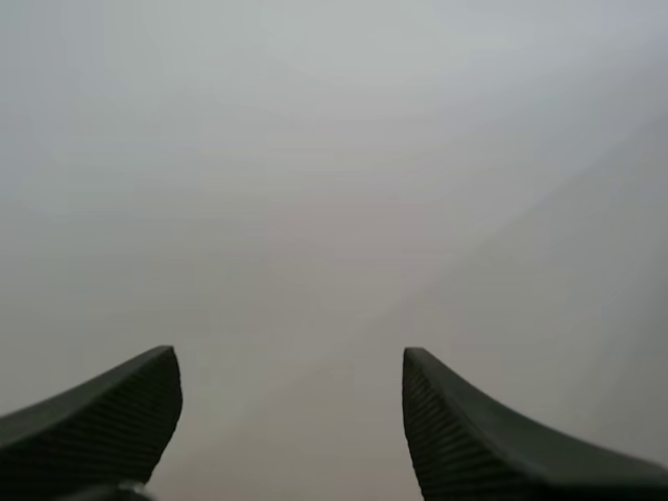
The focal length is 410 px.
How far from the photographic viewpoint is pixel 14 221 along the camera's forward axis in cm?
38.4

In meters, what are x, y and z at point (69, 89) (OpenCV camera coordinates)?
(-0.236, -0.146, 0.353)

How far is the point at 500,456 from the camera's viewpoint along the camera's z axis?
60 mm

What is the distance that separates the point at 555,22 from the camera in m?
0.35

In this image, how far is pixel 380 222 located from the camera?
388 mm

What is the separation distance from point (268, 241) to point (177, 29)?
0.20 meters

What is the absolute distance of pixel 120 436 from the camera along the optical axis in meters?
0.09

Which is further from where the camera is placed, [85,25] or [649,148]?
[649,148]

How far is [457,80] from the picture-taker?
0.36 m

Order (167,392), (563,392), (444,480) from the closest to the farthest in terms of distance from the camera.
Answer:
(444,480) < (167,392) < (563,392)

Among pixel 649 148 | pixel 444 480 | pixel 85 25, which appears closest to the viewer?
pixel 444 480

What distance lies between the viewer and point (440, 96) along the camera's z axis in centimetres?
36.1

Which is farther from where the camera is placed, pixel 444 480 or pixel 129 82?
pixel 129 82

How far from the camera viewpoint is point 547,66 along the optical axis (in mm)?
355

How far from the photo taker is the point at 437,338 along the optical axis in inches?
16.48

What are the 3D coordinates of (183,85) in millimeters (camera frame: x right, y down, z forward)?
(-135, -150, 354)

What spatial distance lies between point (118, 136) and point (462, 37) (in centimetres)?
31.8

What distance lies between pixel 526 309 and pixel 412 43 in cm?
27.9

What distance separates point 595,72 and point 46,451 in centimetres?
44.7

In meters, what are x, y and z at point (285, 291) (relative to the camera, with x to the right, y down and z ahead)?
(-0.051, 0.037, 0.405)

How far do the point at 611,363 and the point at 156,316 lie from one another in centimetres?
48.0

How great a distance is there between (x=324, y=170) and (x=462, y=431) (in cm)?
32.2

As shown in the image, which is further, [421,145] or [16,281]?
[16,281]
